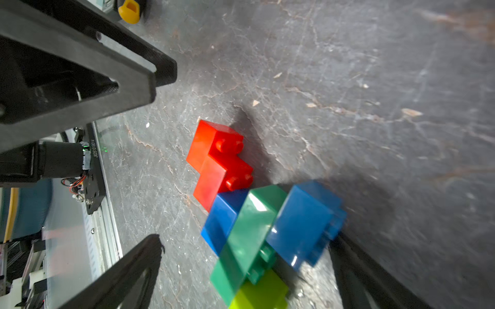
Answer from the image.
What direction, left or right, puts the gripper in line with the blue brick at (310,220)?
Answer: Right
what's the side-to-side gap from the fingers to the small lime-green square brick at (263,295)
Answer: 11 millimeters right
